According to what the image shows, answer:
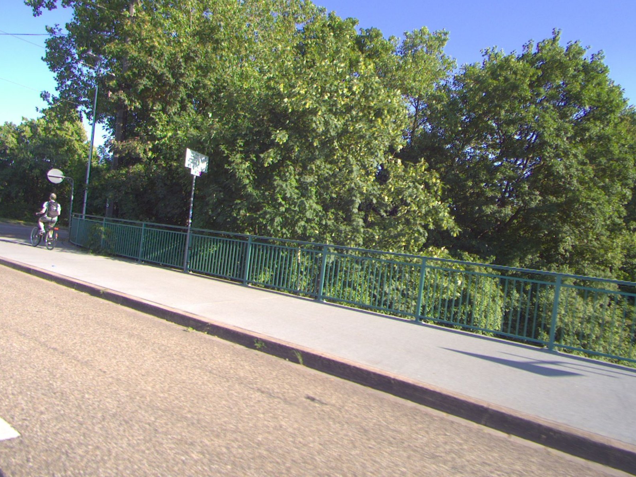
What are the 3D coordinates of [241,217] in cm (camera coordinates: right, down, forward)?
(-214, -56, 1114)

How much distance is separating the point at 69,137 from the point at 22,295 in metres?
37.9

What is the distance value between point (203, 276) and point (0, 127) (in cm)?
4292

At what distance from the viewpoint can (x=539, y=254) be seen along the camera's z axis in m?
24.5

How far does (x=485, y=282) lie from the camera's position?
1884 cm

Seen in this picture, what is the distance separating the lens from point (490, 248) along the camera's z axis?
72.7ft

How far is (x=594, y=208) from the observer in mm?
18897

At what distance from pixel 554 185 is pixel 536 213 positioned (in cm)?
552

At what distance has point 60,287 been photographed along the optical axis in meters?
8.28

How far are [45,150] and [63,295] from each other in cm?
3815

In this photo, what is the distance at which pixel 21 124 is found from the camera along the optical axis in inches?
1722

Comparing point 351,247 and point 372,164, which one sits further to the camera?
point 372,164

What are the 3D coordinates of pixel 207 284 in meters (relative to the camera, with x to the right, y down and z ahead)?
(-2.80, 1.13, 10.06)

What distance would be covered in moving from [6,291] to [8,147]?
39.2 m

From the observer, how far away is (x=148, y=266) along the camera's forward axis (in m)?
12.7

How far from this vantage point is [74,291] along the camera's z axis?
26.7 ft

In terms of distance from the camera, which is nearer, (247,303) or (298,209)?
(247,303)

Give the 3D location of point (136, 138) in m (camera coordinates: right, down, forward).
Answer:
(-8.61, -4.54, 19.02)

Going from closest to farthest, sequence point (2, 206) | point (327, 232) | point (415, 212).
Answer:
point (327, 232)
point (415, 212)
point (2, 206)

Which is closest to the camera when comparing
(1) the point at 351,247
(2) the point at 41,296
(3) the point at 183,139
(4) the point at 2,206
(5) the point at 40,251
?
(2) the point at 41,296

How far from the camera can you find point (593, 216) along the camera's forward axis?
2033cm

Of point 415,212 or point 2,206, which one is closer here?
point 415,212

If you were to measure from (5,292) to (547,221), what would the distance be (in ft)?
73.0
